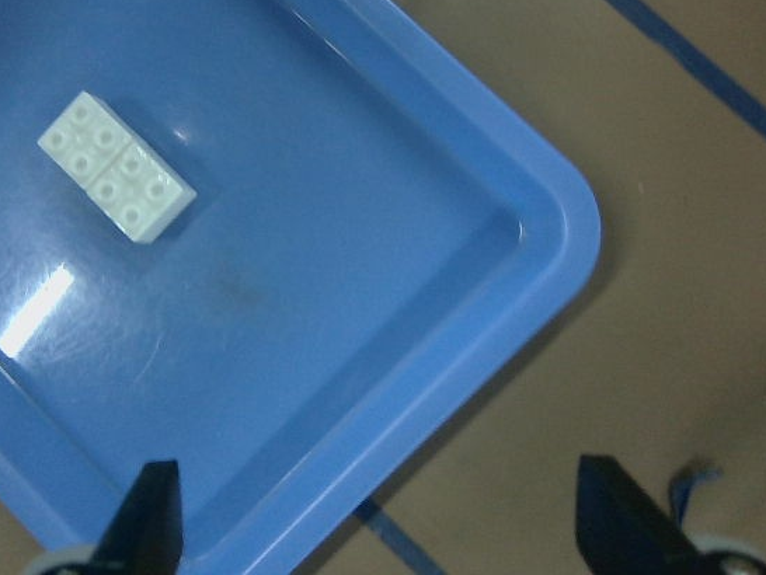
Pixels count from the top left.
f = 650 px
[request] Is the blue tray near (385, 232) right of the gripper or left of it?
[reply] right
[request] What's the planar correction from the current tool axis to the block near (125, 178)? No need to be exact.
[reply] left: 10 cm / up: 7 cm
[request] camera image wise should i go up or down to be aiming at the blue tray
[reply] up
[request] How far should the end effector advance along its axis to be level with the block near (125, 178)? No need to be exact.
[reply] around 13 cm
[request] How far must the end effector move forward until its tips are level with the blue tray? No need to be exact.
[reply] around 13 cm
